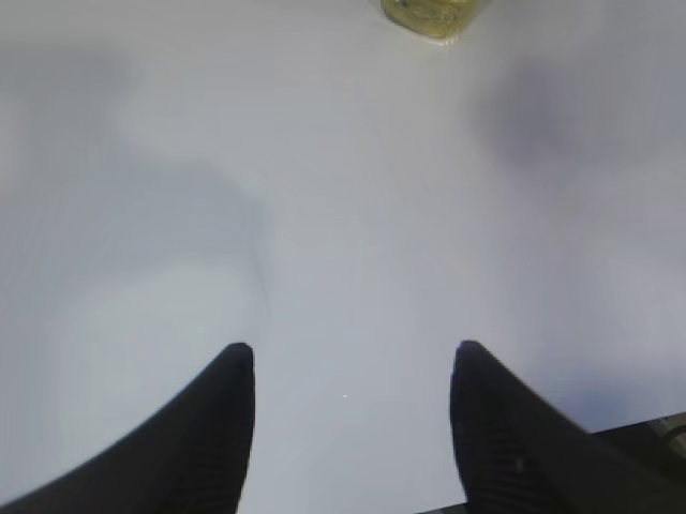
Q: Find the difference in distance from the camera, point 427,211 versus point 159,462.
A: around 0.279 m
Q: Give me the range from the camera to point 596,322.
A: around 0.349 m
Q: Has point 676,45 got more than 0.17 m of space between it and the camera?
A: yes
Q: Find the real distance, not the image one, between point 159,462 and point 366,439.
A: around 0.289 m
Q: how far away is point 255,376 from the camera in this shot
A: around 0.343 m
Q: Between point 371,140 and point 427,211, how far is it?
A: around 0.060 m
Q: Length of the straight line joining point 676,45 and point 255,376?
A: around 0.362 m
